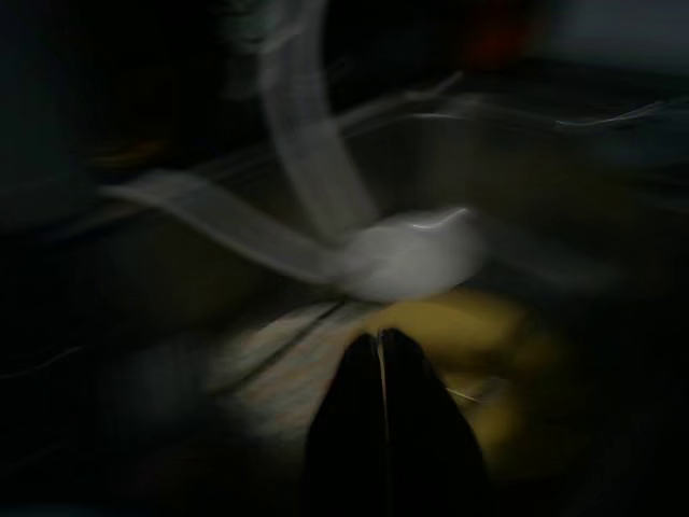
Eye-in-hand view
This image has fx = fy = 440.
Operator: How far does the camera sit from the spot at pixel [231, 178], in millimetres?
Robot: about 388 mm
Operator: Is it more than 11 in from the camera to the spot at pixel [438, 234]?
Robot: yep
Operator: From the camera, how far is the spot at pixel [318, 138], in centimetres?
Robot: about 45.5 cm
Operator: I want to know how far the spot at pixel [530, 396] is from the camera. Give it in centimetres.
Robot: about 36.2 cm
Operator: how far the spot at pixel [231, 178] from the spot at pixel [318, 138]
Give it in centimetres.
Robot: about 11.3 cm
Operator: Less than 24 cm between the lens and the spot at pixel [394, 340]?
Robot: yep
